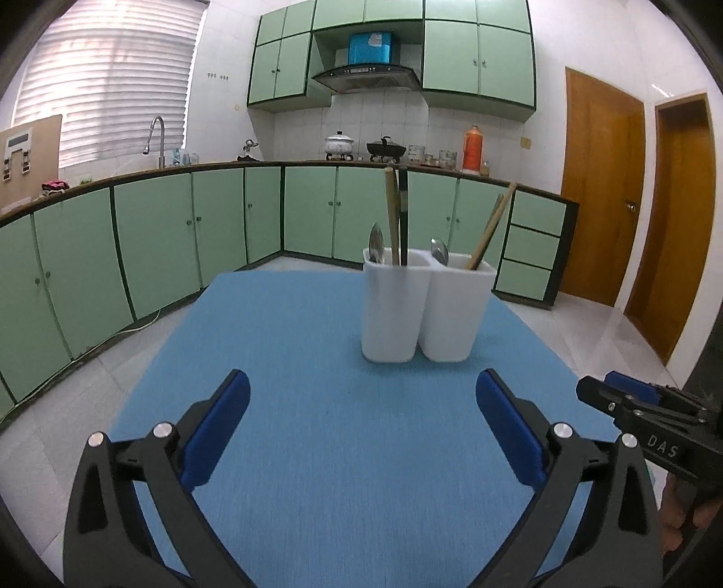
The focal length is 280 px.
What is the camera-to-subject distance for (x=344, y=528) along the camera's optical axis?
0.474ft

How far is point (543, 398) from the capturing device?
266mm

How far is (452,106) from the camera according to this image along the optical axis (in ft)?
5.615

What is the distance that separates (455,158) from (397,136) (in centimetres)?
70.2

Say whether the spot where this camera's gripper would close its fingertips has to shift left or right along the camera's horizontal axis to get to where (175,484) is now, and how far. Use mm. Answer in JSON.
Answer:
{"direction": "left", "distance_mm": 45}

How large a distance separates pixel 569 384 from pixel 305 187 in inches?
80.38

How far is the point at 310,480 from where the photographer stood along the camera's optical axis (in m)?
0.180

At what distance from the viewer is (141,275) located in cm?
105.3

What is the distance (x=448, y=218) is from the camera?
1.679 meters

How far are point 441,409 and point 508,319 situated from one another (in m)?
0.263

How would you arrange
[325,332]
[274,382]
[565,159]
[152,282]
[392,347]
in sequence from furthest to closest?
[565,159] > [152,282] > [325,332] > [392,347] > [274,382]

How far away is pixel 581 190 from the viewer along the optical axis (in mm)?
1652

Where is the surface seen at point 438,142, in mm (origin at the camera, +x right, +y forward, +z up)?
(611, 1959, 1259)

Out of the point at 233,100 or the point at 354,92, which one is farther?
the point at 354,92

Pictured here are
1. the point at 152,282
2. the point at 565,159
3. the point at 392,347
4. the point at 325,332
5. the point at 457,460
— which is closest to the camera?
the point at 457,460

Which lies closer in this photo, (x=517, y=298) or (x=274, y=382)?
(x=274, y=382)

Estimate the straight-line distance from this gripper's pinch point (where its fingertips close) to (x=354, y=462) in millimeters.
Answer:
123

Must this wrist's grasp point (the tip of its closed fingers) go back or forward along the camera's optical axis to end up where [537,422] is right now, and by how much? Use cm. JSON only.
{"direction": "back", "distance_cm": 6.1}

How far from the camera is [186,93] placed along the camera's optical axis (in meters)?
1.310

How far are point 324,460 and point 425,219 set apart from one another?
1725mm

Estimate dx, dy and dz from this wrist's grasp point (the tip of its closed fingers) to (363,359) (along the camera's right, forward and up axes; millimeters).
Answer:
(1, 198, -40)

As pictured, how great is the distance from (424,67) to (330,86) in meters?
0.859

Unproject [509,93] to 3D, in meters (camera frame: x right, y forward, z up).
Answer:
(0.949, 1.256, 1.323)

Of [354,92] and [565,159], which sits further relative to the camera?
[354,92]

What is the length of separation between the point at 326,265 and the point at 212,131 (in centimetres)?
147.9

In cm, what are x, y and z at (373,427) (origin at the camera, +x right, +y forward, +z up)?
(0.9, 23.6, -12.0)

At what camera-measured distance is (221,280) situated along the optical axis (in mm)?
503
